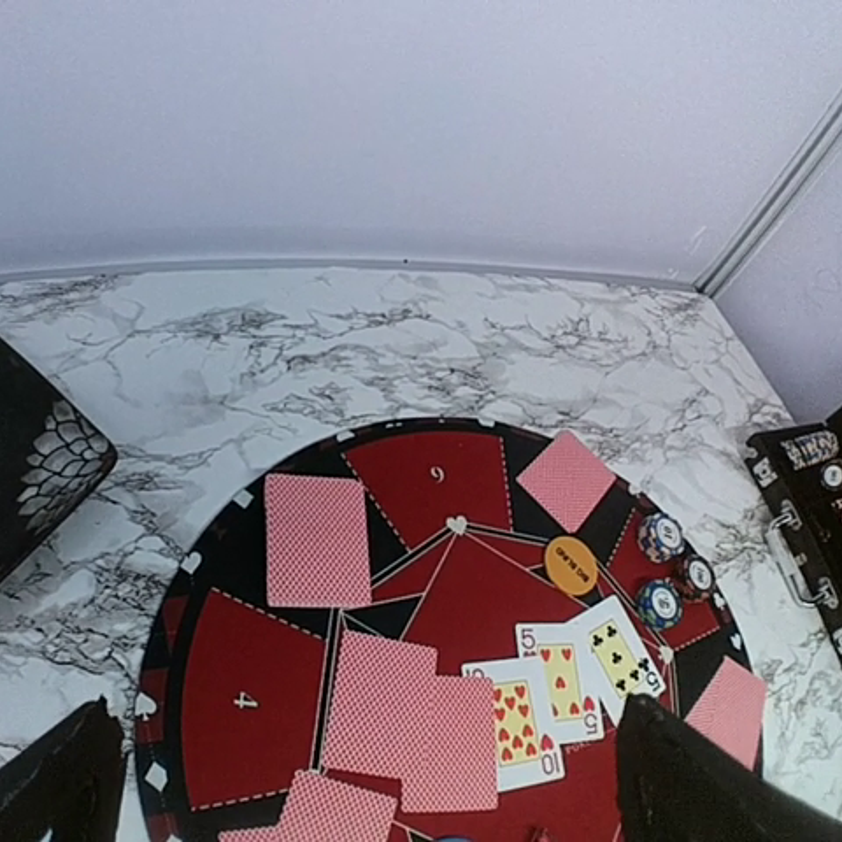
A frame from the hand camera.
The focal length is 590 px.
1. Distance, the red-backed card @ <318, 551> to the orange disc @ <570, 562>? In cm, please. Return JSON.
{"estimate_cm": 19.5}
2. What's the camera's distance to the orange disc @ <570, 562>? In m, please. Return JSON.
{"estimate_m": 0.429}
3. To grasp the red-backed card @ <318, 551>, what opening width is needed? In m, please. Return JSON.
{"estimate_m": 0.068}
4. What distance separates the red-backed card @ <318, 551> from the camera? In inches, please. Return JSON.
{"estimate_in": 15.2}
